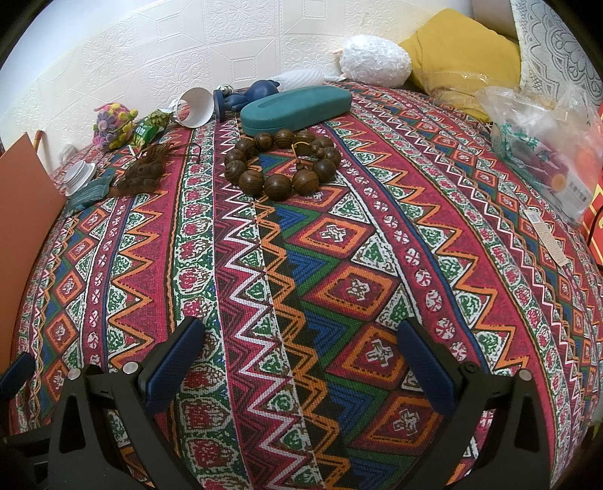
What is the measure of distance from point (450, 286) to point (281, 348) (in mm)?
101

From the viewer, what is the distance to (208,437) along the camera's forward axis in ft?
0.250

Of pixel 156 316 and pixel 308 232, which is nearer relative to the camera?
pixel 156 316

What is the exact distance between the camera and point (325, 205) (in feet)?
0.509

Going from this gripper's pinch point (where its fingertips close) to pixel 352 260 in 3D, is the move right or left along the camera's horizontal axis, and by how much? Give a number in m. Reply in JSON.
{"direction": "right", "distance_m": 0.030}

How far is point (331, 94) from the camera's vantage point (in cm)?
23.3

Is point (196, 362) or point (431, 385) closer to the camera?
point (431, 385)

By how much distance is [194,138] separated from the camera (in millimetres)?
231

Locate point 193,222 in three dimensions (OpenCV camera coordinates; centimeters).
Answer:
(-7.3, -2.0, 14.9)

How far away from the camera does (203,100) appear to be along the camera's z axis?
247 mm

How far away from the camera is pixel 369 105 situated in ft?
0.967

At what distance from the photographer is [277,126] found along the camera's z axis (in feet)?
0.668

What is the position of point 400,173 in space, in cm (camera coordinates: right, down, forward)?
(8.9, -6.8, 17.8)

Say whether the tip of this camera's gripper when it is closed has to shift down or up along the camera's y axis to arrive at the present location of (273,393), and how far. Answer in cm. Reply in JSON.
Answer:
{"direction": "down", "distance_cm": 2.6}

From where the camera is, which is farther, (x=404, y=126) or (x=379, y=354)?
(x=404, y=126)

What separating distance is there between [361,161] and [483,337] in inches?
6.60

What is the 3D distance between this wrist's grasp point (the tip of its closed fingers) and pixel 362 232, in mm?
63

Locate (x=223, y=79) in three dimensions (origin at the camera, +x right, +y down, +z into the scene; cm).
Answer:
(-17.1, -39.9, 40.7)

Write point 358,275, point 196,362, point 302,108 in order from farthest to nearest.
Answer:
1. point 302,108
2. point 358,275
3. point 196,362

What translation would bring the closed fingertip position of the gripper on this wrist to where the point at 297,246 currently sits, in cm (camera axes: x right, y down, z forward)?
(-0.1, -3.9, 0.6)

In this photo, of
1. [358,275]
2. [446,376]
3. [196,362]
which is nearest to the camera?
[446,376]

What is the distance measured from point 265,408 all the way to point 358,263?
89 mm

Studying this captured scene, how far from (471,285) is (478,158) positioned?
218mm

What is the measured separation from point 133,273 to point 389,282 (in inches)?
6.20

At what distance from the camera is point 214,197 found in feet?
0.534

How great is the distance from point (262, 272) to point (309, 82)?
322mm

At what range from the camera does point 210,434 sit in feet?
0.252
